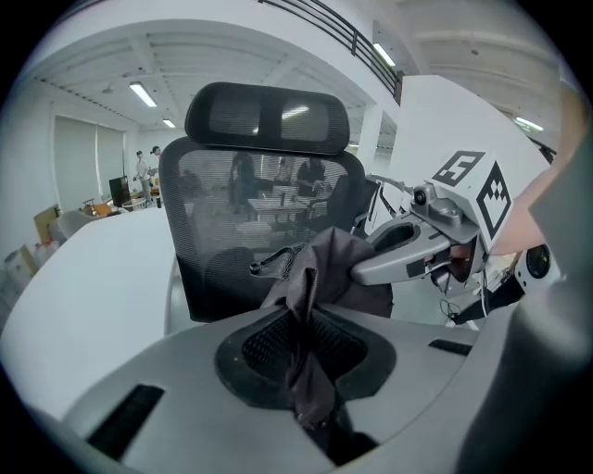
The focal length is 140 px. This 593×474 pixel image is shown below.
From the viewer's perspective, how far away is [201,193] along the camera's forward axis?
286mm

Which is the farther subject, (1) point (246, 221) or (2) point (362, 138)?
(2) point (362, 138)

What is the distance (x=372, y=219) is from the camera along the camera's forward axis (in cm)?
180.3

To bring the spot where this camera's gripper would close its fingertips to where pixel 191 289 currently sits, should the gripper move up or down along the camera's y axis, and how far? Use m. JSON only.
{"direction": "down", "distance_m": 0.090}

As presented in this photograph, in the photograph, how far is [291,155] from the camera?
1.035ft

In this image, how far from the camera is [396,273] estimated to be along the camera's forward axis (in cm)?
11.4

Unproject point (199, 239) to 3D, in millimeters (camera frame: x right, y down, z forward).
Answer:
(-236, 6, 303)

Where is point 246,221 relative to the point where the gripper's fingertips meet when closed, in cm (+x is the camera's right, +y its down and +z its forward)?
(-13.6, -9.2, 23.4)

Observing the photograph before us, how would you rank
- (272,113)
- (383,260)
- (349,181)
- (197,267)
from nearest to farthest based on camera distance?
(383,260), (272,113), (197,267), (349,181)

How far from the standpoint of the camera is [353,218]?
14.89 inches

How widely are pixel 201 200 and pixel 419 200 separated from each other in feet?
1.319

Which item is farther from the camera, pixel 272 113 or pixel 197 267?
pixel 197 267

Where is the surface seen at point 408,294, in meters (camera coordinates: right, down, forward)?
(1.334, 0.696, 1.342)

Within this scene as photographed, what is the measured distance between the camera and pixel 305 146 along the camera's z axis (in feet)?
0.997

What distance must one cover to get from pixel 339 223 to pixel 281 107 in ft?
1.098

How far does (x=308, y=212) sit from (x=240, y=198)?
176 mm

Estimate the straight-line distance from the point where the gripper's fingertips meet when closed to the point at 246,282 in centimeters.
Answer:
30.3

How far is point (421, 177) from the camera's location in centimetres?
207.6

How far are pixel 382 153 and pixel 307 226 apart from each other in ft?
19.412

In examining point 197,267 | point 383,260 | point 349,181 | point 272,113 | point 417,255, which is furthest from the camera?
point 349,181

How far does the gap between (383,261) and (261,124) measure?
0.363 meters

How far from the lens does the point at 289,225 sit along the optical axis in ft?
1.228

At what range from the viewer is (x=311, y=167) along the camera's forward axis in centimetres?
32.9

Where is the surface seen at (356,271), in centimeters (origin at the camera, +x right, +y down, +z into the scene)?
(6.1, 3.6, 13.4)

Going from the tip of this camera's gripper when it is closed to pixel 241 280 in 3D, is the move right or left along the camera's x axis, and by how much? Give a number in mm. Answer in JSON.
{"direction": "left", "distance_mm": 157}

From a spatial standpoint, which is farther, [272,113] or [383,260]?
[272,113]

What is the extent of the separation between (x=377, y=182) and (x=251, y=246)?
1.884m
